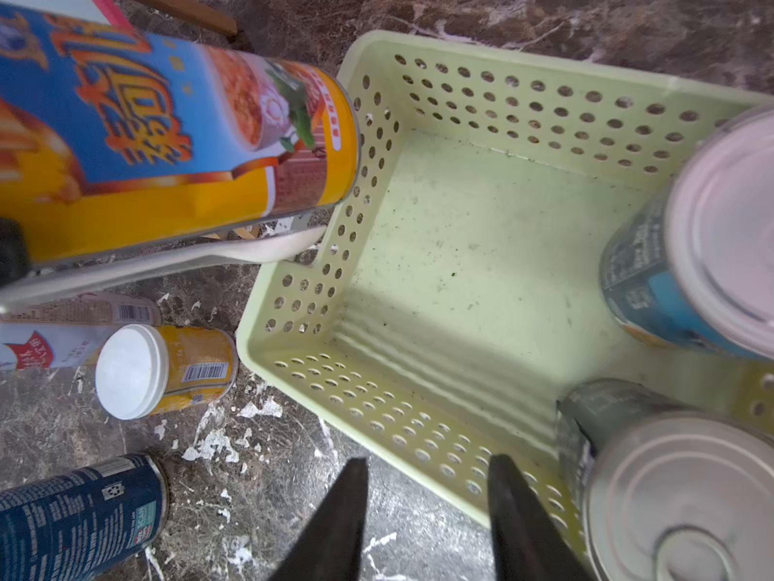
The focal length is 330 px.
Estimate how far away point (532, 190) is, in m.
0.243
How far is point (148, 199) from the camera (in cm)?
9.6
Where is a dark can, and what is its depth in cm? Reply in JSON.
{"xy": [54, 529], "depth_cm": 23.7}
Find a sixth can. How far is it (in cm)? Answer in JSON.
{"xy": [699, 501], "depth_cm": 10.9}
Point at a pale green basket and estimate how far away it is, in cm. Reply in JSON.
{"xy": [444, 321], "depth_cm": 25.1}
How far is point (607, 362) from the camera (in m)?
0.215
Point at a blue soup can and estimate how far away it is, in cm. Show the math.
Location: (747, 267)
Edges: (745, 113), (745, 356)
Size in the image = 356 − 113 = 243 px
True size ≈ 8.0 cm
Depth = focal length × true size / size in the image = 330 × 8.0 / 243 = 10.9 cm
